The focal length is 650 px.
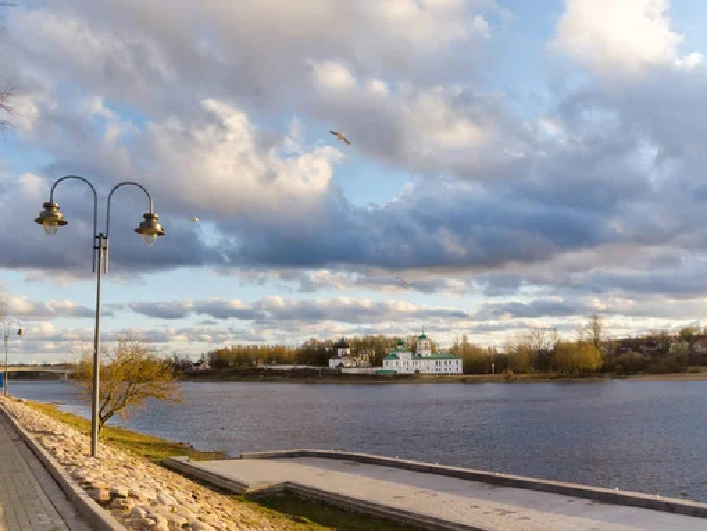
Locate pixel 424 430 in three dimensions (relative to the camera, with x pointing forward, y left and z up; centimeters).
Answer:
(4775, -520, -1209)

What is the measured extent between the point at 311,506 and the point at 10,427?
47.3ft

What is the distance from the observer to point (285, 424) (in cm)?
5274

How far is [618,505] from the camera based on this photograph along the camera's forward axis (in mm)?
17038

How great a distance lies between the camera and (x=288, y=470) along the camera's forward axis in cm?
2440

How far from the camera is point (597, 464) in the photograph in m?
31.4

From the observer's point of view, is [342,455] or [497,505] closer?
[497,505]

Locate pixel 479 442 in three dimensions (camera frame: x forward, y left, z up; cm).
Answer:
(3963, -770, -1079)

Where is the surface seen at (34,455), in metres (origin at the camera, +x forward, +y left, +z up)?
(17.77, 8.73, -5.18)

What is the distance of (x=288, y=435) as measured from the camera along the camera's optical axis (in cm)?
4456

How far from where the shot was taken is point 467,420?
55071 mm

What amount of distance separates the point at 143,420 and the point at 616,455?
1590 inches

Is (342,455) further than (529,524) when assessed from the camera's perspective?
Yes

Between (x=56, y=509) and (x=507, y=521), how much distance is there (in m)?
10.1

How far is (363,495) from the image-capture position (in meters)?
19.0

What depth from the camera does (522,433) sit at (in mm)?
44573

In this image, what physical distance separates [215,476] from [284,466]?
13.2 ft

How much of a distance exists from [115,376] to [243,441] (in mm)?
11900

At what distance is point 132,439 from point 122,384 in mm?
3213

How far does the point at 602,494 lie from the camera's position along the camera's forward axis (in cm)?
1779

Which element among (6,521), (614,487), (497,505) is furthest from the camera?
(614,487)

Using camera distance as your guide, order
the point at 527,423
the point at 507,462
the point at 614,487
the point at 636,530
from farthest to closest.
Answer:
the point at 527,423
the point at 507,462
the point at 614,487
the point at 636,530
